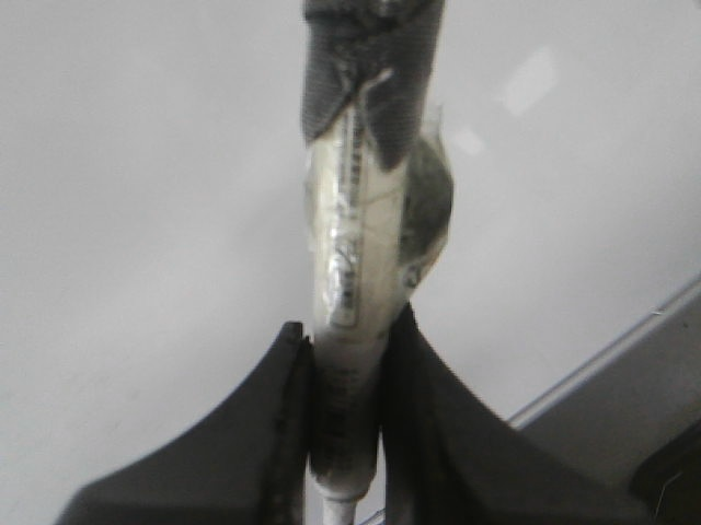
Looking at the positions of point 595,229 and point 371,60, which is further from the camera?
point 595,229

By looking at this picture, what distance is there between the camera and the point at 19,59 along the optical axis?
169 millimetres

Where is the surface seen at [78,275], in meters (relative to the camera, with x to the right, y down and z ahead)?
(-0.108, 0.014, 0.216)

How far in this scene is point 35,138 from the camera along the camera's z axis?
0.183 metres

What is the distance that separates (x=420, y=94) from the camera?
82 mm

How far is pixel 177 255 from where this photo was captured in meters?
0.224

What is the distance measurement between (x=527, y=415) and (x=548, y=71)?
23.8 cm

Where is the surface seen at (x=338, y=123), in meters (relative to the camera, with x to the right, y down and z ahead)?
(-0.002, -0.018, 0.081)

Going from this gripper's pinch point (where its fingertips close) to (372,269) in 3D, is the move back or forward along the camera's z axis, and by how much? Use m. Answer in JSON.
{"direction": "back", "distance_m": 0.024}

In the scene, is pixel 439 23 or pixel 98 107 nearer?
pixel 439 23

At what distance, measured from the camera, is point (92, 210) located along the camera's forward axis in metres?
0.203

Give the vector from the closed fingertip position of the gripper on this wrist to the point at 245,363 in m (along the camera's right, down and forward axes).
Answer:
(-0.052, 0.029, 0.154)

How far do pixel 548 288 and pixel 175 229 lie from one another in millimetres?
200

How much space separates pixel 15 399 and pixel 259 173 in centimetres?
15.3

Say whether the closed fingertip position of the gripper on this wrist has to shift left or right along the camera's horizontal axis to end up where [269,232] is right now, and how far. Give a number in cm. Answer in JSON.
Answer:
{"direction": "left", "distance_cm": 3.4}

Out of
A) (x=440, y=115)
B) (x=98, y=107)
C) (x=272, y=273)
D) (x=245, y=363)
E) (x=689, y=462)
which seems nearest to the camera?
(x=98, y=107)

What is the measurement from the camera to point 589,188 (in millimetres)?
267

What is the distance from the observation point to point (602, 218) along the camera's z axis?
28.1cm

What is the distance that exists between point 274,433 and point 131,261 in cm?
17.0

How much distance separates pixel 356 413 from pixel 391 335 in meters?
0.017

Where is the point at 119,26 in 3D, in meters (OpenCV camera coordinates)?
(-0.073, -0.068, 0.172)

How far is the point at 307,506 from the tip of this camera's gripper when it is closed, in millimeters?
127

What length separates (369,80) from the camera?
0.253ft

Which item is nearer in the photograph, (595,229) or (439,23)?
(439,23)

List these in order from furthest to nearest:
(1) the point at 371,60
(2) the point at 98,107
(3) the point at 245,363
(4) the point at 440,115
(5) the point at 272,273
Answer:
(3) the point at 245,363 > (5) the point at 272,273 > (4) the point at 440,115 > (2) the point at 98,107 > (1) the point at 371,60

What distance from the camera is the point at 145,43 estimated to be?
0.177m

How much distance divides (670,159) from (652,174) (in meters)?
0.011
